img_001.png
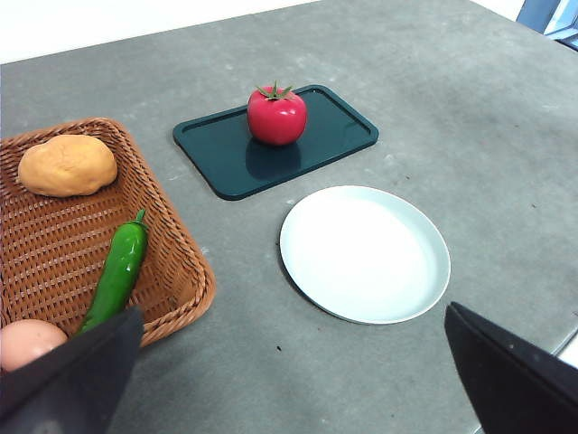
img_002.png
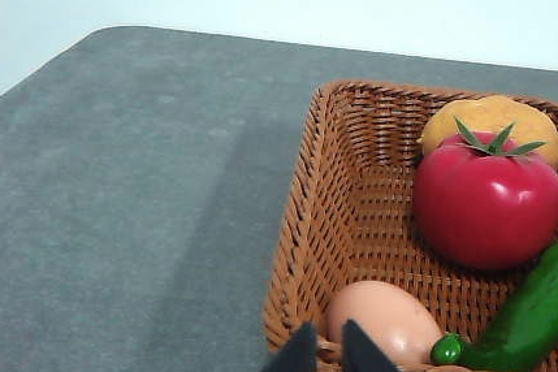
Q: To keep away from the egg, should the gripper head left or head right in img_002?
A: left
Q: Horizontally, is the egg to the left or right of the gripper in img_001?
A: left
